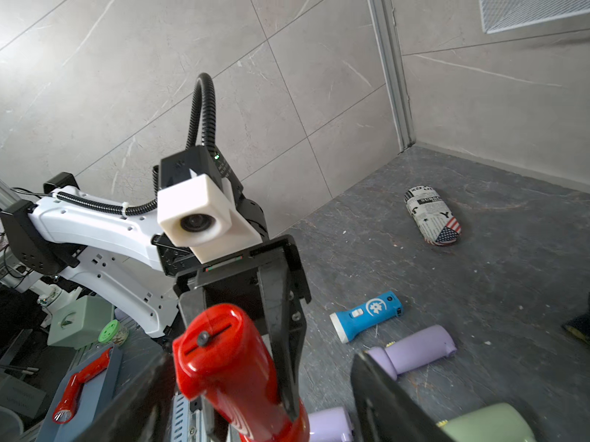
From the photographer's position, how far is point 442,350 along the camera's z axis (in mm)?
363

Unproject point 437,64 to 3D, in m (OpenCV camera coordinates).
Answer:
(0.324, -0.338, 0.618)

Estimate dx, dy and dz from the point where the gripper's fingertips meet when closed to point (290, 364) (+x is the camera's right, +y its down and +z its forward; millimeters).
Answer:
(7, 27, 50)

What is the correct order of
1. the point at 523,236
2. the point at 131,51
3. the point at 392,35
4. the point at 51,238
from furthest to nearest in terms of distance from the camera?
the point at 392,35 > the point at 131,51 > the point at 523,236 > the point at 51,238

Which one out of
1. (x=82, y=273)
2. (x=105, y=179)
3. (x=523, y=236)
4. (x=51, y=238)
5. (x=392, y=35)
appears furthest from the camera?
(x=392, y=35)

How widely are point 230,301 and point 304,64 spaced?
650 millimetres

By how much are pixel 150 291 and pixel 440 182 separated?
66.7cm

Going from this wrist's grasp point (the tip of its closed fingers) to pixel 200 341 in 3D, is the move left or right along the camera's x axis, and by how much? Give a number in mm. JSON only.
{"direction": "left", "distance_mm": 26}

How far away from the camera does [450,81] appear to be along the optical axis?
2.016 ft

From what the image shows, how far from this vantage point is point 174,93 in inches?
22.60

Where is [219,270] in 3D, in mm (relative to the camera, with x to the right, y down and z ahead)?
(-57, 35, 179)

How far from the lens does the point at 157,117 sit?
0.58 m

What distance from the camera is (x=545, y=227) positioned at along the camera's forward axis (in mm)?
450

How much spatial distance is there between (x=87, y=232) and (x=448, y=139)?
2.662 ft

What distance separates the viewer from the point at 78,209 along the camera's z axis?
0.29 metres

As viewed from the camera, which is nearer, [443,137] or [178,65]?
[178,65]

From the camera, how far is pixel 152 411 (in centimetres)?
6.3

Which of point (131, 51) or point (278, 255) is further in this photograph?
point (131, 51)

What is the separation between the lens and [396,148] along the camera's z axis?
2.818 ft

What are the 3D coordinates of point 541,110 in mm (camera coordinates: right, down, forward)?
(428, -181, 494)

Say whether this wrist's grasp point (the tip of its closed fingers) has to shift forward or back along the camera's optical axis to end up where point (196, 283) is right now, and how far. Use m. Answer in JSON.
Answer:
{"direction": "forward", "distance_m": 0.081}

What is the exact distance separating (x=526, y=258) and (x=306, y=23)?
25.05 inches

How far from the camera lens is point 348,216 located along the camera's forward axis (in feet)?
2.24

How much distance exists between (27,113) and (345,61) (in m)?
0.78

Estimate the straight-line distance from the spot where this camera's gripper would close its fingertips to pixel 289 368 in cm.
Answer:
5.3

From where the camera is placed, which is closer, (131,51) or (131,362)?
(131,51)

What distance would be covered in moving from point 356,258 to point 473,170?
32.1cm
